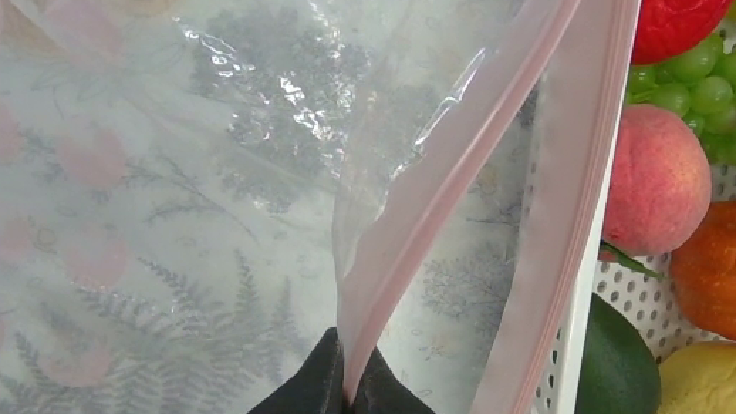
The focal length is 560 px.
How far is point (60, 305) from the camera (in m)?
0.249
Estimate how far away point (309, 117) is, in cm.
25.9
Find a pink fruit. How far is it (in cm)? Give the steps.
Position in the image: (659, 189)
Edge pixels: (649, 253), (673, 115)
Size in the image = √((673 − 649)² + (253 − 115)²) = 140 px
Physical size ≈ 6.0 cm
Depth = focal length × physical size ÷ size in the image = 560 × 6.0 ÷ 140 = 24.0 cm
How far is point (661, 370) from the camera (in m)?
0.320
